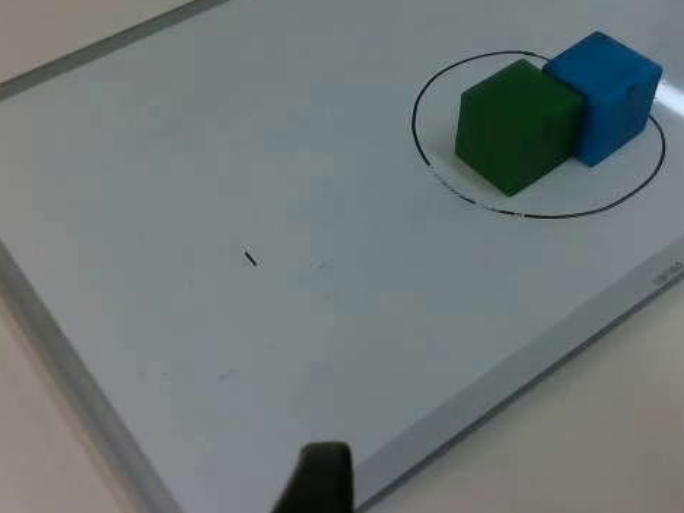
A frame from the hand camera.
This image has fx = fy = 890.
Is there a green cube in view? (Y/N)
Y.
Is distance camera to pixel <380, 394> smaller than 30 cm? (Y/N)
N.
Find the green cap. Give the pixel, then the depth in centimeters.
I can't see the green cap here.
Estimate the camera's range to pixel <241, 284>. Reply in plain English.
About 49.1 cm.
